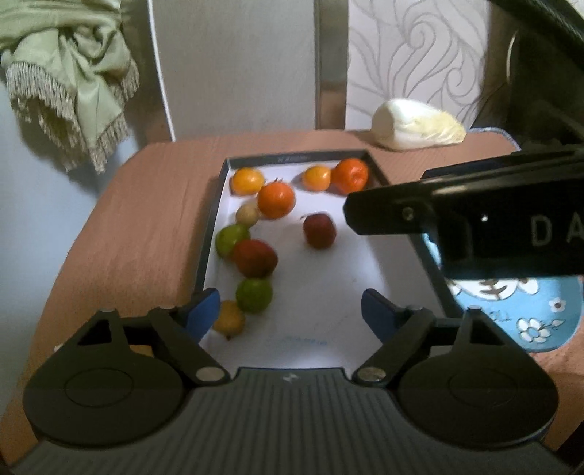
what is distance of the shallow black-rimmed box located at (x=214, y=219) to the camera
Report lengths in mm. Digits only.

242

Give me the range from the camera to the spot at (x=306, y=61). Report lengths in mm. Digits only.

417

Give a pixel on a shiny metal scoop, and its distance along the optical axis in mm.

not in the image

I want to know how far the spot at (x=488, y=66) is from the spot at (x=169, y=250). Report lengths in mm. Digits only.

813

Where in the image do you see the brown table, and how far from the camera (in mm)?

(x=146, y=205), 315 millimetres

